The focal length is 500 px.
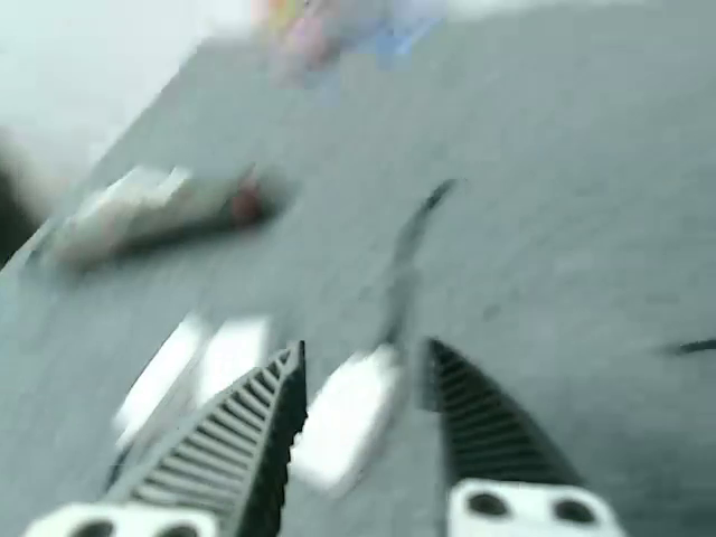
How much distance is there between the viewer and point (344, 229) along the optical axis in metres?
0.326

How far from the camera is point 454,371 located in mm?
112

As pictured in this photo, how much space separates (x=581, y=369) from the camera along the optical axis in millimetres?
229

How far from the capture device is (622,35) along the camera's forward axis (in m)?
0.366

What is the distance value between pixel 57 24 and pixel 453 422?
0.723 meters

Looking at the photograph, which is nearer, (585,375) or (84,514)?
(84,514)

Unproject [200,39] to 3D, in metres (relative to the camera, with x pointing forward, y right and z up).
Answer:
(0.561, -0.172, 0.254)

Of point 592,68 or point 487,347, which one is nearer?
point 487,347

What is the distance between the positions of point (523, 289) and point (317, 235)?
0.443ft

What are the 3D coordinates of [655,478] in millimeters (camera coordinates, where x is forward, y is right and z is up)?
(196, 116, -81)

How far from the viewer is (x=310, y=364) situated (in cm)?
27.1

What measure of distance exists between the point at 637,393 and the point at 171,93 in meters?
0.488

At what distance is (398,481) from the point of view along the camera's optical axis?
0.223 metres

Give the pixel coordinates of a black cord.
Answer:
(408, 239)

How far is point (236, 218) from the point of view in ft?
1.083

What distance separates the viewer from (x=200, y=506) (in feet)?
0.252

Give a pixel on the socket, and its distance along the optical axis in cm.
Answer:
(341, 420), 22.6 cm

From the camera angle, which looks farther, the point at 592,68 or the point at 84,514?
the point at 592,68

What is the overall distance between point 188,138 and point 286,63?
110 millimetres
